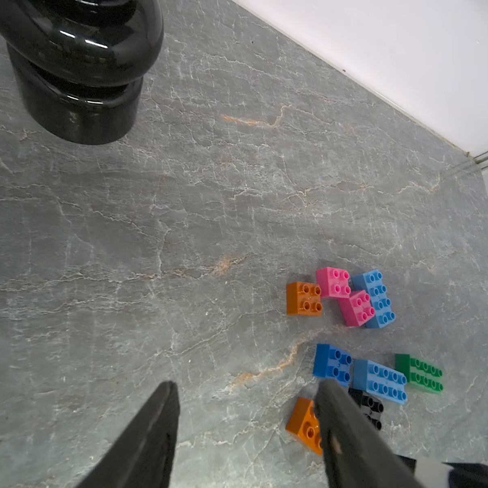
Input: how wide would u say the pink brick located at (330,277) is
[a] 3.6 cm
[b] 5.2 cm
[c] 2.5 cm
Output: [a] 3.6 cm
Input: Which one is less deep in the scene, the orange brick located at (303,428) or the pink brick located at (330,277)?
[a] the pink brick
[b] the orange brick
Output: [b] the orange brick
